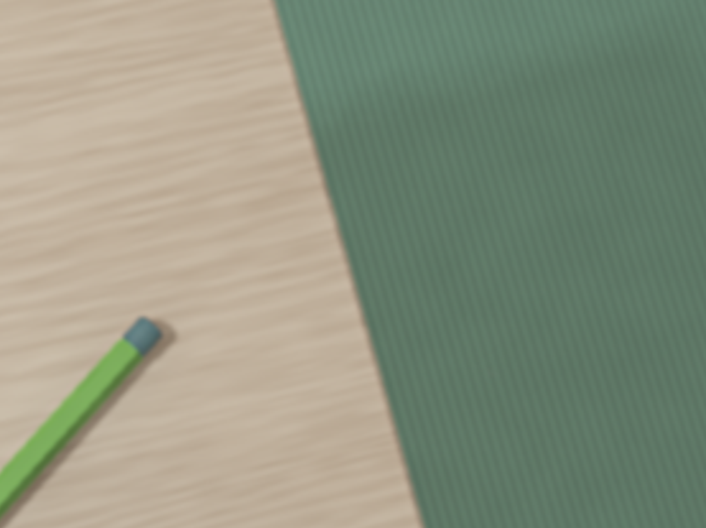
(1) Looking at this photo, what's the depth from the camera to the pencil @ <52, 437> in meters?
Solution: 0.409 metres
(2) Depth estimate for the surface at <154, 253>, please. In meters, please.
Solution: 0.441 metres
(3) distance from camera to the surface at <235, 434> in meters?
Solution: 0.431 metres
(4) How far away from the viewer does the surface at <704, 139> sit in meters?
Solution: 1.423 metres
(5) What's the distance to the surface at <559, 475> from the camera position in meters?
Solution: 1.303 metres
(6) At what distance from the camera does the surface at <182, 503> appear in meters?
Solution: 0.422 metres
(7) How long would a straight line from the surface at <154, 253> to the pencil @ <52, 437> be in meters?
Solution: 0.075 metres
